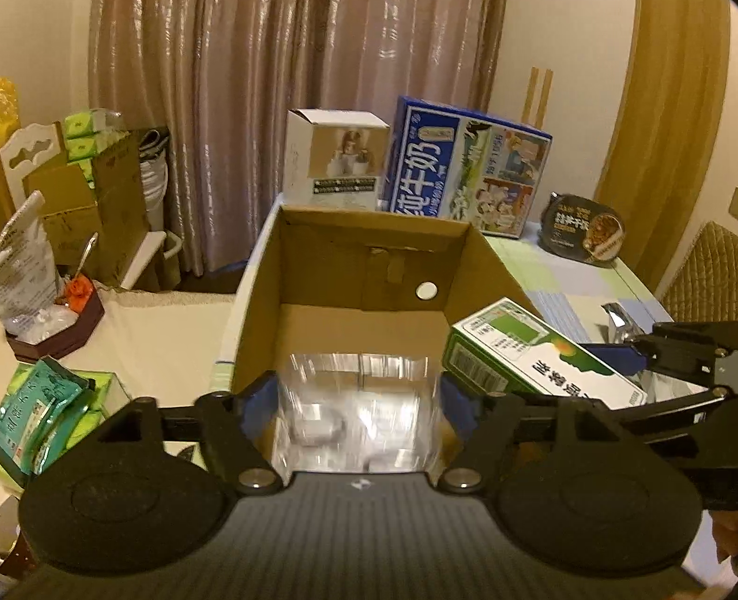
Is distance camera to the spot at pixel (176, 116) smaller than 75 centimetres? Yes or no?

no

